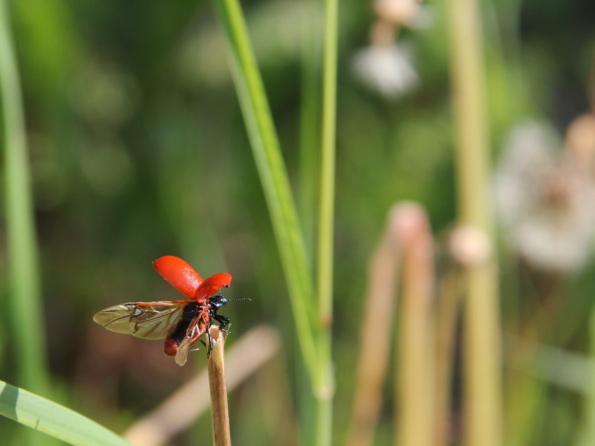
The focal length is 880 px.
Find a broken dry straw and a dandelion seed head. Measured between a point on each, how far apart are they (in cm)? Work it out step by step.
Broken dry straw: at (369, 394), depth ≈ 17.6 cm
Dandelion seed head: at (546, 201), depth ≈ 21.3 cm
Offset across the image ≈ 6.6 cm
Depth offset = 21.3 − 17.6 = 3.7 cm
Distance = √(offset across the image² + depth offset²) = √(6.6² + 3.7²) = 7.6 cm
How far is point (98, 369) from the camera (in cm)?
29.9
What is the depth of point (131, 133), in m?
0.291
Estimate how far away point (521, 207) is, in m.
0.216
